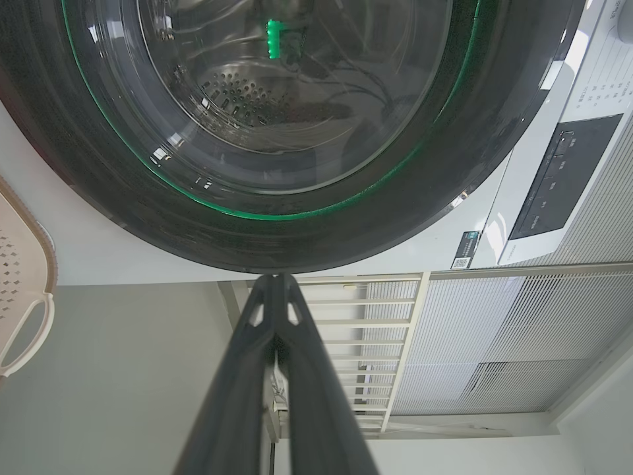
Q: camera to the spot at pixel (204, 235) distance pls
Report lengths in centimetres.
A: I'd estimate 36.0 centimetres.
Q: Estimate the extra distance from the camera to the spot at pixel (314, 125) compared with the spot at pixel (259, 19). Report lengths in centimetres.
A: It's 5.6 centimetres deeper.
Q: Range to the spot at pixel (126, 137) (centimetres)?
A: 29.8 centimetres or so.
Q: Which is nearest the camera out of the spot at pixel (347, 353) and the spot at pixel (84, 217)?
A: That would be the spot at pixel (84, 217).
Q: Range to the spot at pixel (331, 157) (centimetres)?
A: Estimated at 36.2 centimetres.
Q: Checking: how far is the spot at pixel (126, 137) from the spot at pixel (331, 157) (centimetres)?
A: My estimate is 21.7 centimetres.
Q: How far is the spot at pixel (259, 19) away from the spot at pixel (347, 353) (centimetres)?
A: They're about 180.8 centimetres apart.
